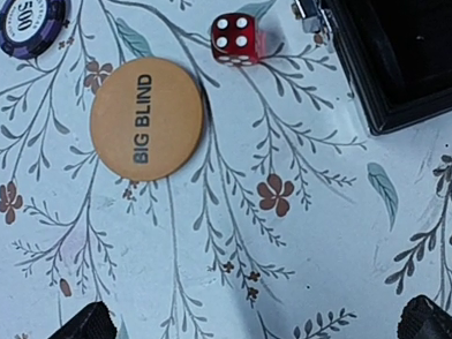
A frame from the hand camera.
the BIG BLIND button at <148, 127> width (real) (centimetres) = 4.9
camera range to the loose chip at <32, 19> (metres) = 0.161
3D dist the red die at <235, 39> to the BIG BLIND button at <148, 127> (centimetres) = 4.7
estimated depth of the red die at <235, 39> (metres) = 0.134
